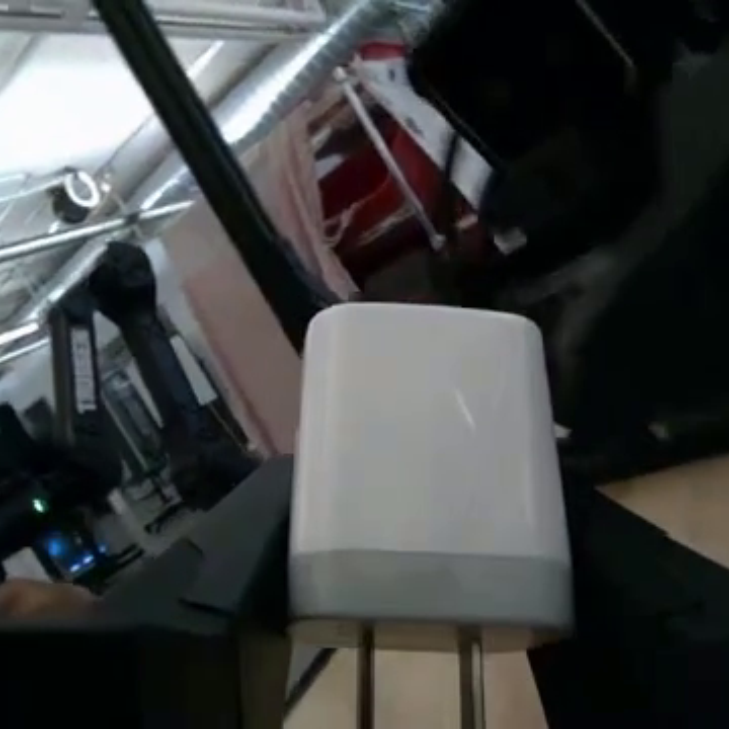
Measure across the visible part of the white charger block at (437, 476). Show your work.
Actual size ~ 3.0 cm
Edge pixels: (296, 476), (559, 476)
Size in the image = 559 - 296 = 263 px
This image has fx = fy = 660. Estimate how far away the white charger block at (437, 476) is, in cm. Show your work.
Distance from the camera = focal length * actual size / size in the image = 660 * 3.0 / 263 = 7.5 cm
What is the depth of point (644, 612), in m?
0.06
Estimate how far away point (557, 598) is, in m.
0.07
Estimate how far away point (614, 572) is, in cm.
6.8
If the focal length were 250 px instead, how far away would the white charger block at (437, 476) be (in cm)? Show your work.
Distance from the camera = focal length * actual size / size in the image = 250 * 3.0 / 263 = 2.9 cm
